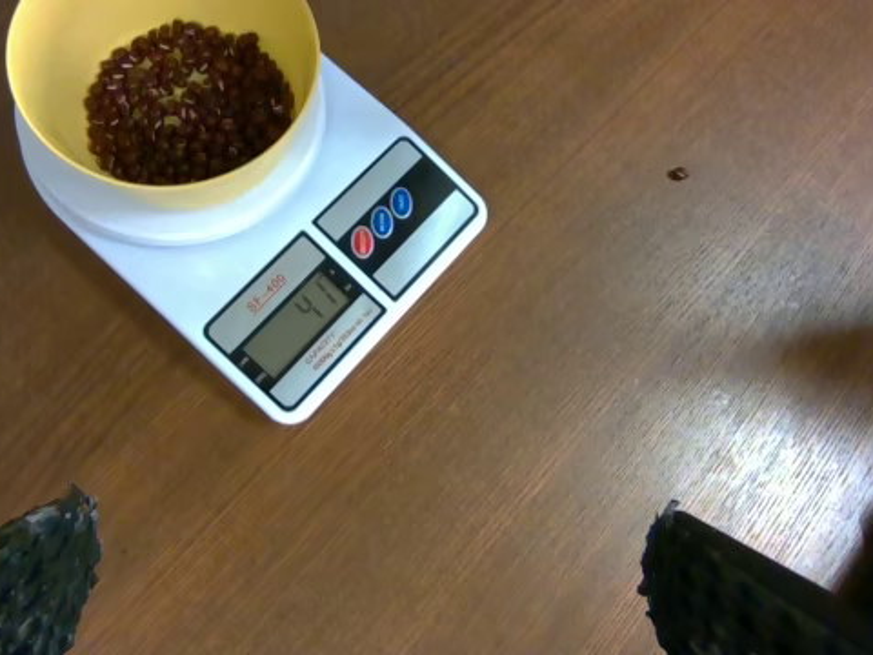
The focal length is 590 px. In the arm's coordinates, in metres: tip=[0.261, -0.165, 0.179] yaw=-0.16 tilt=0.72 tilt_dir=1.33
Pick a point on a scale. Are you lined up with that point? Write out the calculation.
Scale: at (301, 264)
Spot straight below the gripper: (349, 503)
Offset right in the image ≈ -0.026 m
Offset up in the image ≈ 0.109 m
Image right, in the arm's axes = (cos(yaw), sin(yaw)) = (cos(-0.16), sin(-0.16)) = (0.987, -0.159)
Image up, in the arm's axes = (-sin(yaw), cos(yaw)) = (0.159, 0.987)
Move = offset right × image right + offset up × image up = -0.026 × (0.987, -0.159) + 0.109 × (0.159, 0.987) = (-0.008, 0.112) m
New position = tip + move = (0.261, -0.165) + (-0.008, 0.112) = (0.253, -0.053) m
Length of the move = √((-0.008)² + 0.112²) = 0.112 m
Lined up (within 0.02 m)? 0.112 ≥ 0.02, so no
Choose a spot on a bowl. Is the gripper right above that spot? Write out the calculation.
Bowl: at (66, 33)
Spot straight below the gripper: (349, 503)
Offset right in the image ≈ -0.125 m
Offset up in the image ≈ 0.191 m
Image right, in the arm's axes = (cos(yaw), sin(yaw)) = (cos(-0.16), sin(-0.16)) = (0.987, -0.159)
Image up, in the arm's axes = (-sin(yaw), cos(yaw)) = (0.159, 0.987)
Move = offset right × image right + offset up × image up = -0.125 × (0.987, -0.159) + 0.191 × (0.159, 0.987) = (-0.093, 0.208) m
New position = tip + move = (0.261, -0.165) + (-0.093, 0.208) = (0.168, 0.043) m
Length of the move = √((-0.093)² + 0.208²) = 0.228 m
Lined up (within 0.02 m)? 0.228 ≥ 0.02, so no
